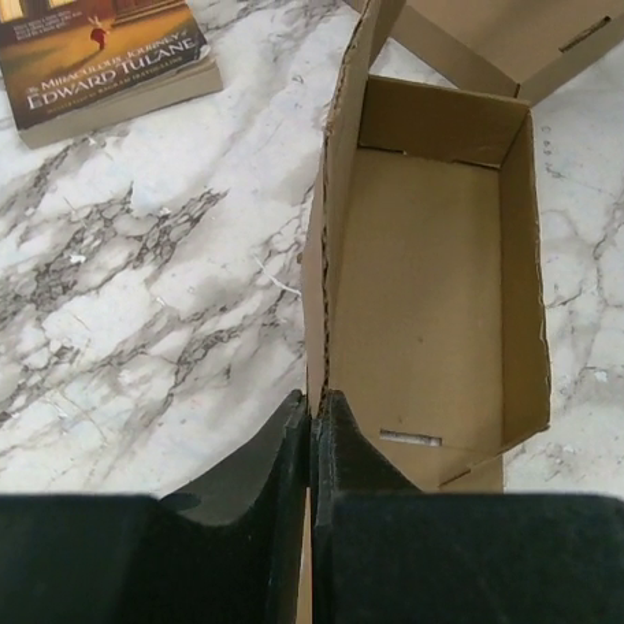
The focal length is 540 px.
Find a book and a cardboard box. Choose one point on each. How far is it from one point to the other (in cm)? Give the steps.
Book: pixel (86, 65), depth ≈ 33.8 cm
Cardboard box: pixel (516, 48), depth ≈ 32.7 cm
Difference across the image ≈ 27.0 cm
Depth difference = 33.8 - 32.7 = 1.1 cm
Straight-line distance = √(difference across the image² + depth difference²) = √(27.0² + 1.1²) = 27.0 cm
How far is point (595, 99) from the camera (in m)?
0.355
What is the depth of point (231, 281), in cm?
29.5
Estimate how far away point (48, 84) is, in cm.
33.3
